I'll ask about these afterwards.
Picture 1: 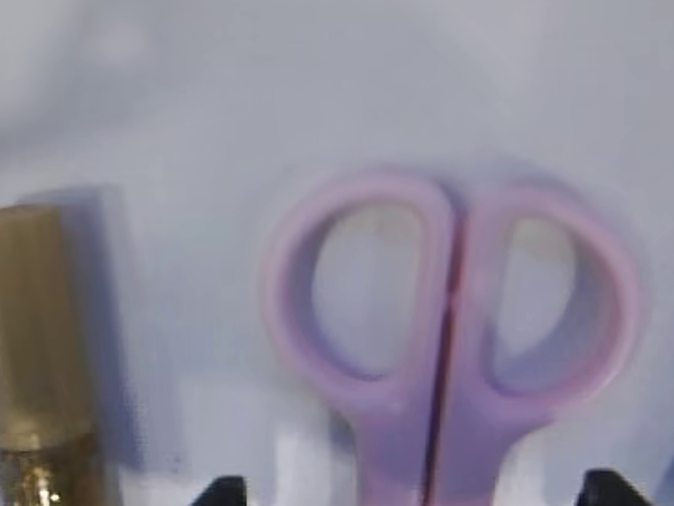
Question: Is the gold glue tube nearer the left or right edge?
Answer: Left.

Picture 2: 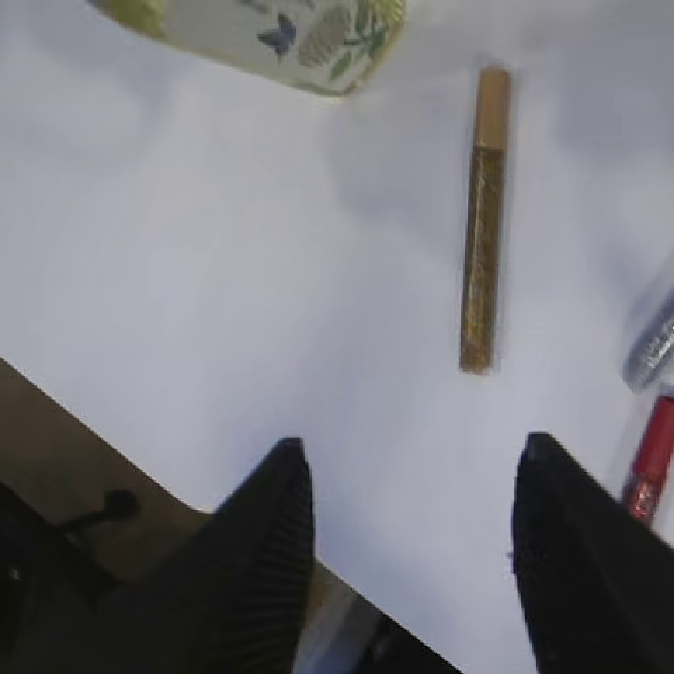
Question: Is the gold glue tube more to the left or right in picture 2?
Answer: Right.

